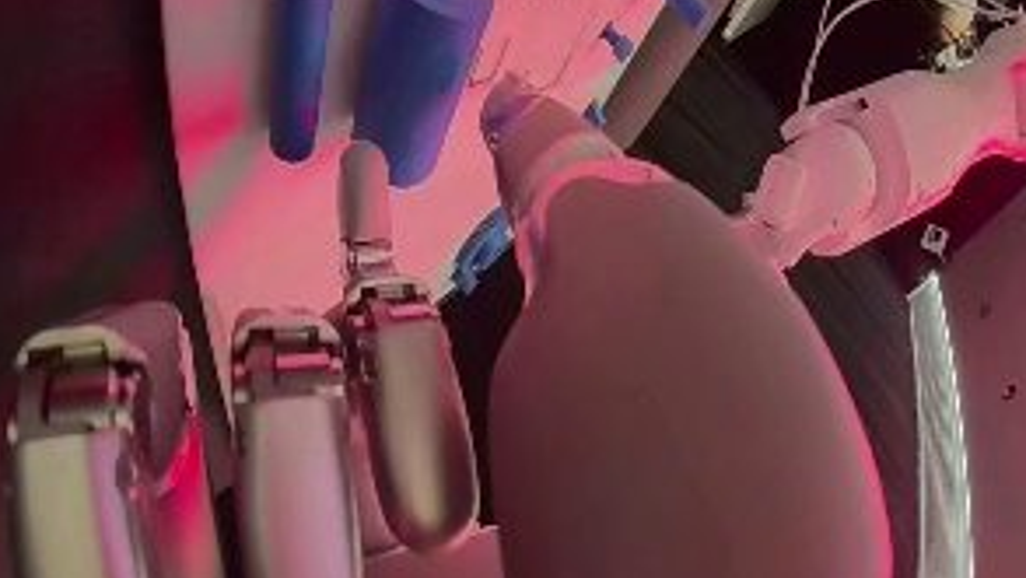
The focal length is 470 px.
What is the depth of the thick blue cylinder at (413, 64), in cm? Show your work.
Physical size ≈ 3.1 cm
Edge pixels: (364, 50), (468, 81)
Apparent size = sqrt((468 - 364)^2 + (81 - 50)^2) = 109 px
Distance = focal length * physical size / apparent size = 470 * 3.1 / 109 = 13.4 cm
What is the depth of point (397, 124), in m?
0.141
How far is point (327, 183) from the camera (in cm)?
17.6
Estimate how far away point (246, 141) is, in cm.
12.8
